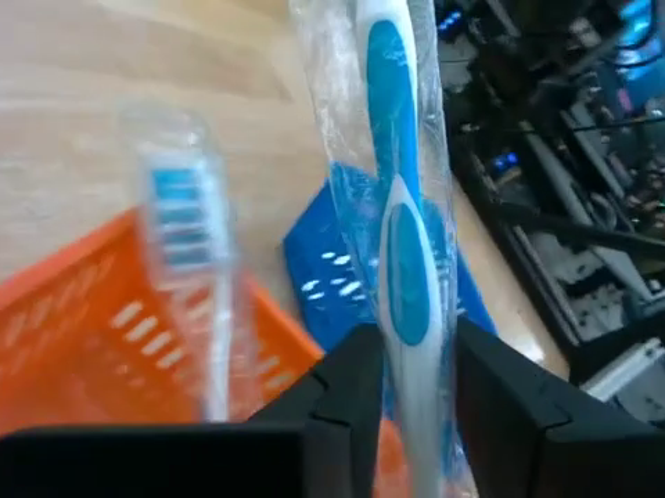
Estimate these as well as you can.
Operator: Report the depth value at the wrapped toothbrush located at (396, 208). [cm] Format: JSON
Robot: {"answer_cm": 9.1}
Operator: in the picture how much farther away the spot at (212, 35) is than the spot at (423, 132)
[cm] Format: JSON
Robot: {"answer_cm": 22.4}
Operator: Calculate the distance from the wrapped toothbrush located at (396, 208) to the spot at (212, 35). [cm] Format: JSON
Robot: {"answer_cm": 28.3}
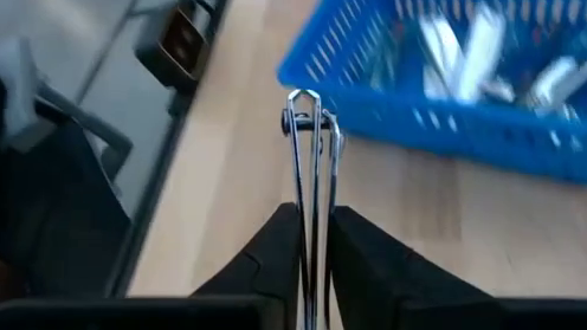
Operator: Report the depth value at the spot at (212, 311). [cm] Format: JSON
Robot: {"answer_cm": 3.5}
Operator: in the picture how much farther away the spot at (97, 172) is than the spot at (12, 182)
[cm] Format: JSON
Robot: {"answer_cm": 21.8}
Operator: Calculate the distance from the spot at (497, 84) to the spot at (212, 311). [cm] Format: JSON
Robot: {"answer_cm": 20.6}
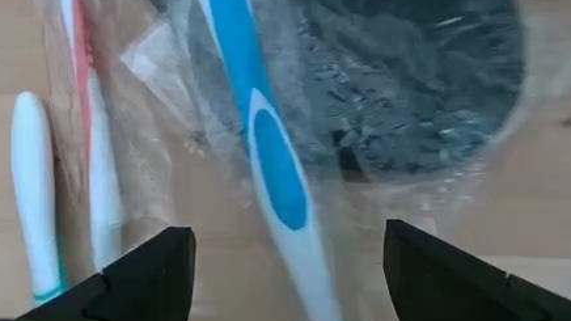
Operator: Report the depth value at the wrapped dark grey disc located at (415, 51). [cm] Format: JSON
Robot: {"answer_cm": 12.9}
Operator: Calculate the distance from the wrapped dark grey disc located at (415, 51) to the spot at (409, 115). [cm] Format: JSON
Robot: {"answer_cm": 1.9}
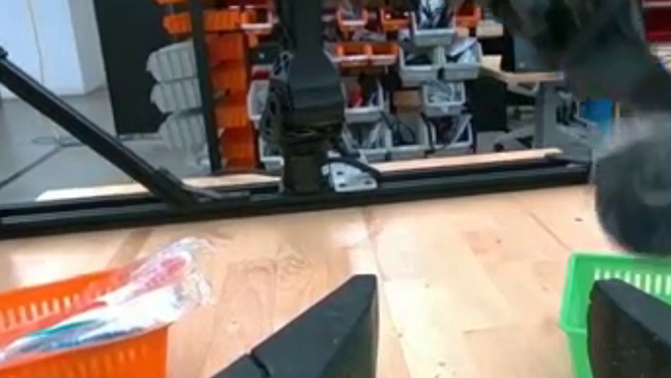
Operator: Report the depth value at the spot at (67, 36). [cm] Format: JSON
Robot: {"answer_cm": 476.3}
Operator: Calculate the distance from the spot at (177, 377) to the spot at (75, 265). [cm] Format: JSON
Robot: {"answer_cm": 26.1}
